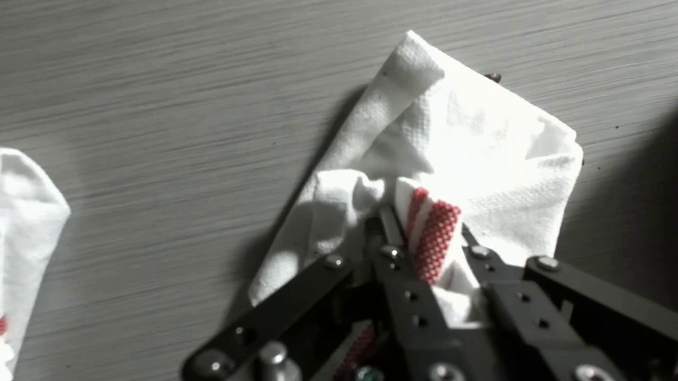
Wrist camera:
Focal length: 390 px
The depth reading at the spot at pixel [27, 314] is 18.6 cm.
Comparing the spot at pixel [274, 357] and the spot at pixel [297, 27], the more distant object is the spot at pixel [297, 27].
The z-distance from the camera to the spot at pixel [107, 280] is 19.1 cm.
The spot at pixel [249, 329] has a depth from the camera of 9.1 cm.
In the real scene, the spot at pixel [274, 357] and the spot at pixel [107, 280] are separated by 14.7 cm, point to point.
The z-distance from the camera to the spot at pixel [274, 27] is 16.8 cm.
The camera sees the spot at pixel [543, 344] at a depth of 8.1 cm.
